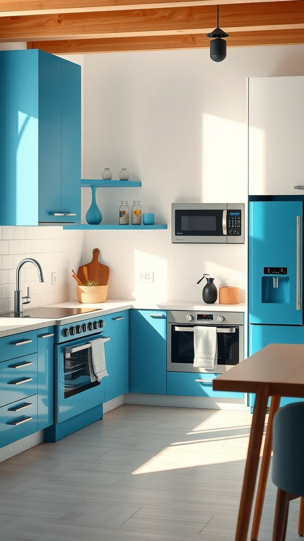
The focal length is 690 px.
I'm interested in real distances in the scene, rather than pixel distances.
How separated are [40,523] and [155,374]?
280 cm

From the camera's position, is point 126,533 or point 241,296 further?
point 241,296

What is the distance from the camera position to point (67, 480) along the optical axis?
4375 millimetres

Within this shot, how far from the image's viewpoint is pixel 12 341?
459 cm

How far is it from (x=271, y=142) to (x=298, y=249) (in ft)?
3.06

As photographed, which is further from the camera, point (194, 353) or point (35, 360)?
point (194, 353)

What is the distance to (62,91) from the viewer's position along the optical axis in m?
5.53

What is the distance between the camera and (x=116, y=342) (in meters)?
6.16

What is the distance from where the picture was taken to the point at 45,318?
517 centimetres

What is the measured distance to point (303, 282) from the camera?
19.3ft

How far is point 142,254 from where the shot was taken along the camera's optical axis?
688cm

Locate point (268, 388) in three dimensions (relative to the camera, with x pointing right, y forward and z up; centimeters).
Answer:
(46, 270, -46)

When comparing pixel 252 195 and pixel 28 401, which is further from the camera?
pixel 252 195

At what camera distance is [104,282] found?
22.6 ft

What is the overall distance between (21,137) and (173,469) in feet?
8.67

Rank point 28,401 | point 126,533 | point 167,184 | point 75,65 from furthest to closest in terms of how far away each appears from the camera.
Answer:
point 167,184 > point 75,65 > point 28,401 > point 126,533

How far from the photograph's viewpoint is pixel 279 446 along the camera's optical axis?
2.49 m

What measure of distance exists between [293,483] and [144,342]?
156 inches

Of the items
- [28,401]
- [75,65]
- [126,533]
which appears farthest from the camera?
[75,65]

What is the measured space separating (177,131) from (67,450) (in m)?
3.28

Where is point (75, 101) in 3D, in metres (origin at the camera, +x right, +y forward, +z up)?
(-0.64, 5.76, 1.41)

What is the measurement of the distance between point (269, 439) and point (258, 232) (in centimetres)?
278

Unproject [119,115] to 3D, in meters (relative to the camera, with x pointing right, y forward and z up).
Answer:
(-0.32, 6.89, 1.54)
